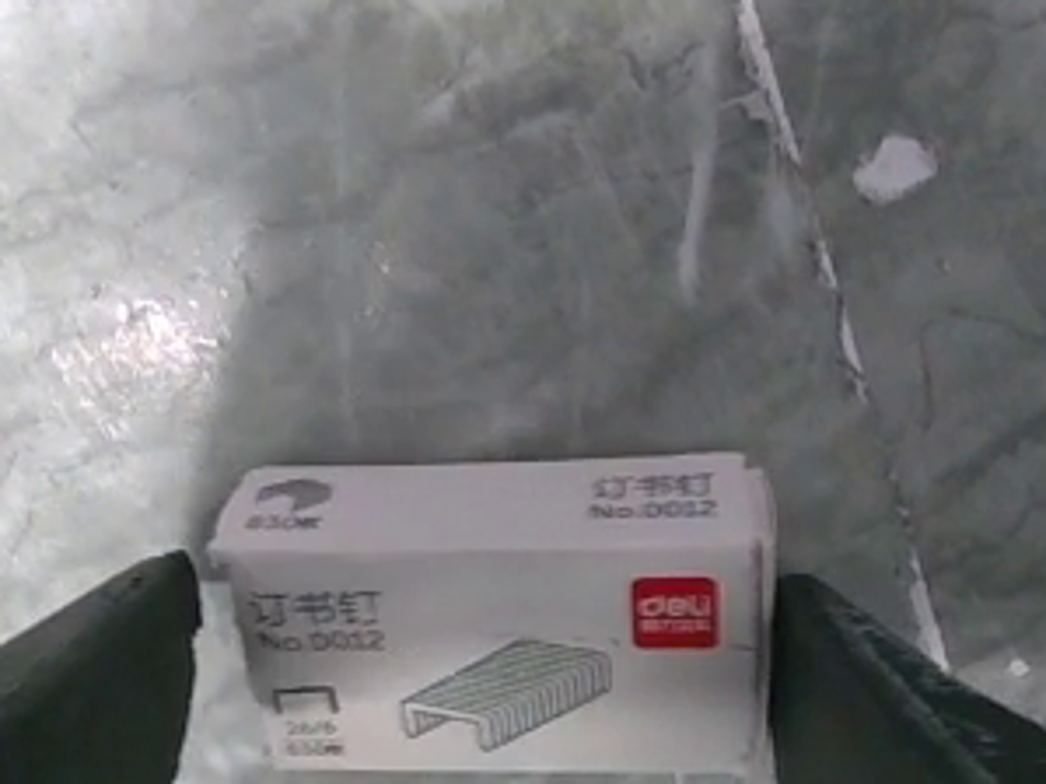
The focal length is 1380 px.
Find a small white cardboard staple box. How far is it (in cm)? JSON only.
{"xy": [488, 512], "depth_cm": 13.5}
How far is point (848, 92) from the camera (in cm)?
12.4
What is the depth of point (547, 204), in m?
0.13
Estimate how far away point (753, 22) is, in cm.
12.2
